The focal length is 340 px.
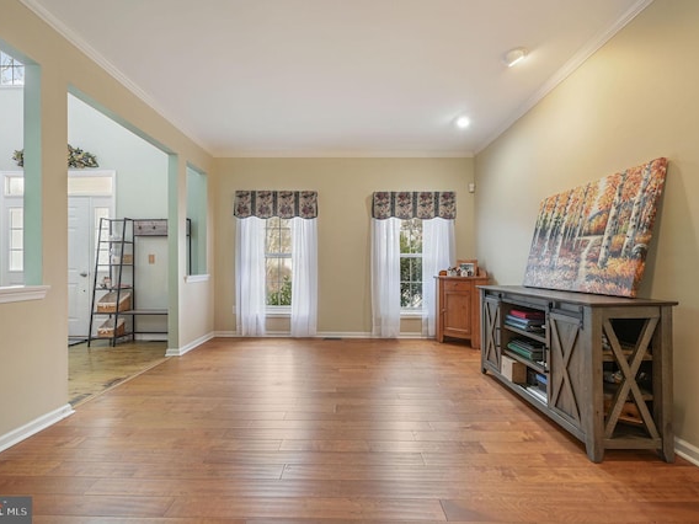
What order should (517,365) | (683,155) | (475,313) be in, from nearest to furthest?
(683,155) → (517,365) → (475,313)

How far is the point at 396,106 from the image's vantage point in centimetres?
366

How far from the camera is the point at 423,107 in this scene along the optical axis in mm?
3701

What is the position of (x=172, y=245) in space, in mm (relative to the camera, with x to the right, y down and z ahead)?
(-2122, -199, 4041)

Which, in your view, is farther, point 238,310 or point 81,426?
point 238,310

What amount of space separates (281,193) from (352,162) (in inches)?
45.4

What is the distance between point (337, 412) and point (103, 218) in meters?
4.52

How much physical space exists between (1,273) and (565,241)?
6739mm

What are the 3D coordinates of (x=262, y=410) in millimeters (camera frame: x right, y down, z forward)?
(-652, 1106, 2536)

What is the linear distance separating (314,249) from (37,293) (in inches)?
127

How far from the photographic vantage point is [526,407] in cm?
265

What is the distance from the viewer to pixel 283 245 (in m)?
5.18

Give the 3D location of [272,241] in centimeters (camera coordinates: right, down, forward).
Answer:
(-118, -31, 519)

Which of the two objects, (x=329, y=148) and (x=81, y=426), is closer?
(x=81, y=426)

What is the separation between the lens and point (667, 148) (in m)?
2.08

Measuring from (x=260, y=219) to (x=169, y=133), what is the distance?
1.65 metres

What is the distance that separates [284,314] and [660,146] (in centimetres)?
438

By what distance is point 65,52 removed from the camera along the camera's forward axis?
2421 mm

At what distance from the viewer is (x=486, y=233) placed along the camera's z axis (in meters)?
4.73

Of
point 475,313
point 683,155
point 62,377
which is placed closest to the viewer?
point 683,155

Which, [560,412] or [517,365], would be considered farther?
[517,365]

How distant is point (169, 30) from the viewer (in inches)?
96.0

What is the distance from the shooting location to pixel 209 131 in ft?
14.1
